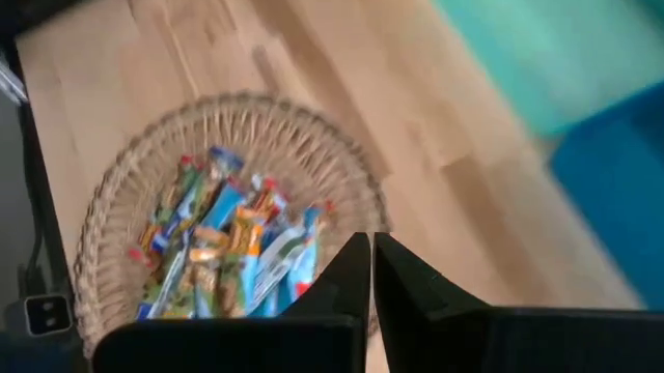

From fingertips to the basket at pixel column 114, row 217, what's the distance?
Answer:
Around 41 cm
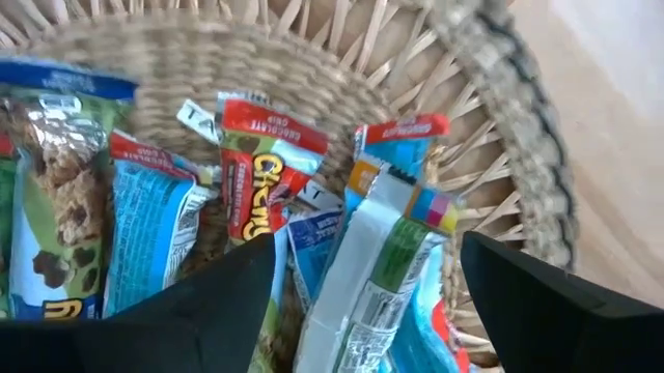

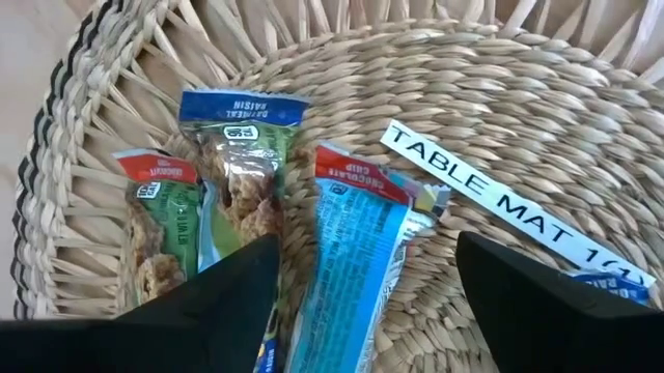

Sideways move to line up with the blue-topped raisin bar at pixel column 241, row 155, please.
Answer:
4 cm left
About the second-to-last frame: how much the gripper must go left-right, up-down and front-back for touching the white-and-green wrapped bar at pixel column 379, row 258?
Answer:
0 cm right, 1 cm down and 1 cm forward
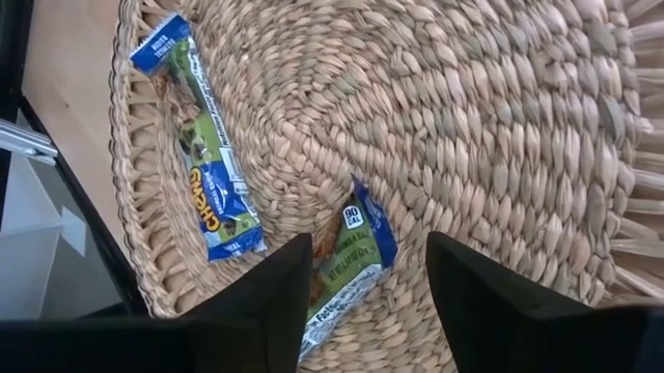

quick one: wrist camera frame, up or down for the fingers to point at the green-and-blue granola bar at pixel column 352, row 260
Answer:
Down
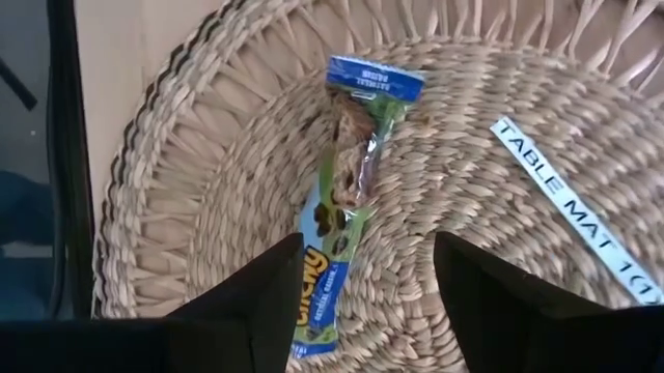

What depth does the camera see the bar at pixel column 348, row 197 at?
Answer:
Around 14 cm
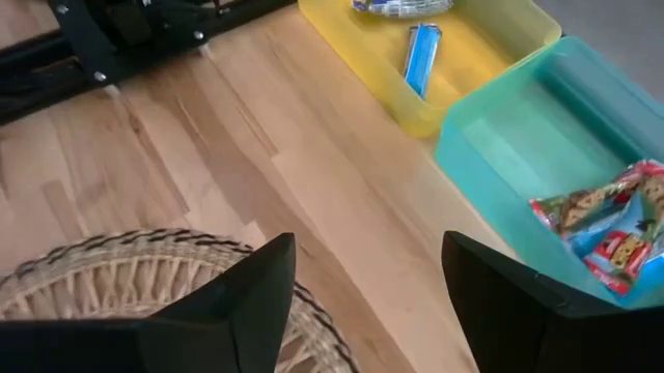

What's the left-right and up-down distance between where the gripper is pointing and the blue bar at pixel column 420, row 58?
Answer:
8 cm right and 6 cm up
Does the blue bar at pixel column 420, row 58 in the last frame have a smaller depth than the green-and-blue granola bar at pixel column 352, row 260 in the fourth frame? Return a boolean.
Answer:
False
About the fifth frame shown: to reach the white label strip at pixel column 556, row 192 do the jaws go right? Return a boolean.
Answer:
True
